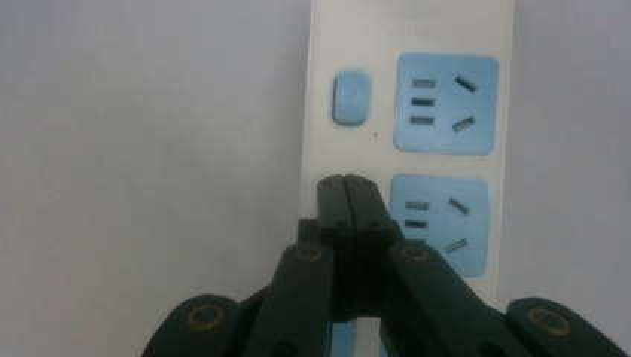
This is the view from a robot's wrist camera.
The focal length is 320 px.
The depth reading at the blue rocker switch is 11.1 centimeters.
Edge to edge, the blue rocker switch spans 1.2 centimeters.
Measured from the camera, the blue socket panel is 11.1 centimeters away.
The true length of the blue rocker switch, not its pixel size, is 1.9 centimeters.
